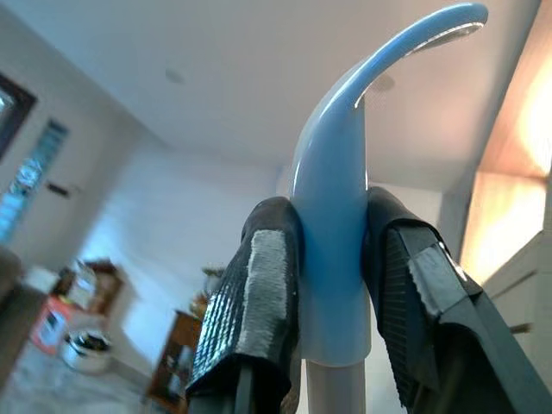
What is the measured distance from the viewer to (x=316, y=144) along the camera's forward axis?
0.085 meters

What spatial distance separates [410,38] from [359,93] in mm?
16

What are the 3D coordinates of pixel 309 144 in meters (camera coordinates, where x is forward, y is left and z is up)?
(0.087, -0.008, 0.014)

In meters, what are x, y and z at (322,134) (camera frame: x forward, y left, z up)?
(0.084, -0.011, 0.016)

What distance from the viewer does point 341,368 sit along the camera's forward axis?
10.1 centimetres

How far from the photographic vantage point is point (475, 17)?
0.077 metres

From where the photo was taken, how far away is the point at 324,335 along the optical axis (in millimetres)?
98

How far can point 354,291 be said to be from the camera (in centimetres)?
9.3

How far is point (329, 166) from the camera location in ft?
0.281

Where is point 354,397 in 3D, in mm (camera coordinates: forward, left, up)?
(106, -24, -59)

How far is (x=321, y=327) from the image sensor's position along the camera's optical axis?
0.322 feet

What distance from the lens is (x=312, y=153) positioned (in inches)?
3.41

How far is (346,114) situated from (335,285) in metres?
0.044

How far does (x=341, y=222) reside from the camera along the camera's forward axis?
0.288ft
